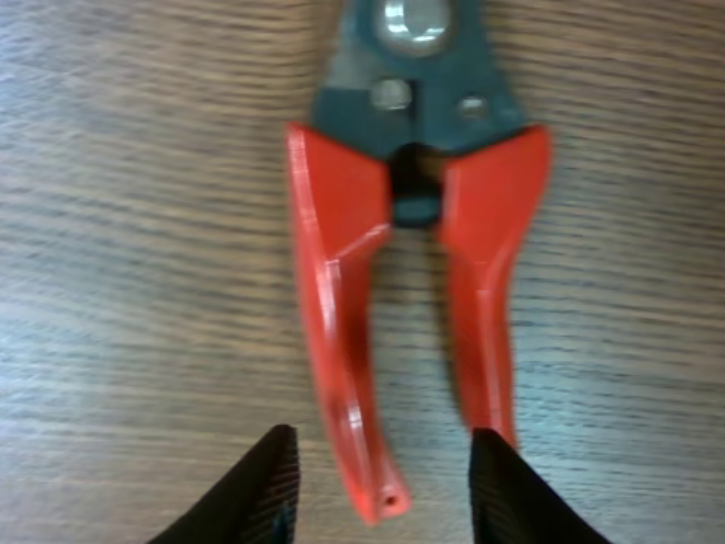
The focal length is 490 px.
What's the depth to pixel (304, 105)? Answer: It's roughly 4.0 in from the lens.
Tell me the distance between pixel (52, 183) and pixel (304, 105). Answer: Approximately 2.2 in.
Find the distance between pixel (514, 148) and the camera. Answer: That's 3.6 in.
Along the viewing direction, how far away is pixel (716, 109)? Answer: 4.2 in or so.
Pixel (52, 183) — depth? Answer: The depth is 4.1 in.
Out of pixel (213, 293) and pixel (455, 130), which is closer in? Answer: Looks like pixel (455, 130).
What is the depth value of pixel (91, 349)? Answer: It's roughly 4.7 in from the lens.
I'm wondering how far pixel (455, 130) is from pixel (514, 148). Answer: It's about 0.5 in.
